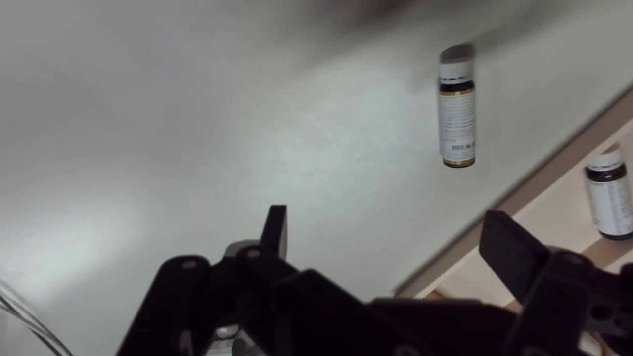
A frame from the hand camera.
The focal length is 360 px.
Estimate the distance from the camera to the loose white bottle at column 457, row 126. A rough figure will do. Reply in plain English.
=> In camera coordinates, the loose white bottle at column 457, row 126 has a depth of 27 cm.
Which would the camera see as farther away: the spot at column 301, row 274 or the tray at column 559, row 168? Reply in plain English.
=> For the spot at column 301, row 274 versus the tray at column 559, row 168, the deeper object is the tray at column 559, row 168.
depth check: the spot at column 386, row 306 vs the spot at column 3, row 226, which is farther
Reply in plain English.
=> Comparing how far the spot at column 386, row 306 and the spot at column 3, row 226 are from the camera, the farther is the spot at column 3, row 226.
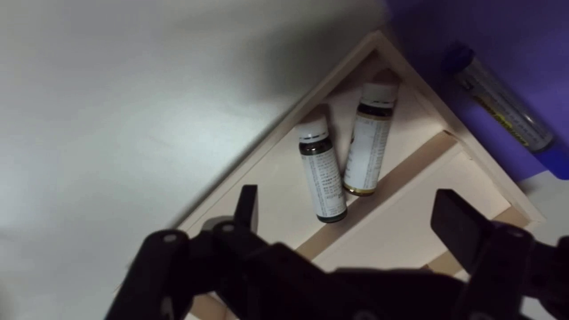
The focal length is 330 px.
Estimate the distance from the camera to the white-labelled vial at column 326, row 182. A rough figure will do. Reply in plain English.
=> In camera coordinates, the white-labelled vial at column 326, row 182 has a depth of 22 cm.
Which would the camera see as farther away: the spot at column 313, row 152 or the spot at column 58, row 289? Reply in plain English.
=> For the spot at column 313, row 152 versus the spot at column 58, row 289, the deeper object is the spot at column 58, row 289.
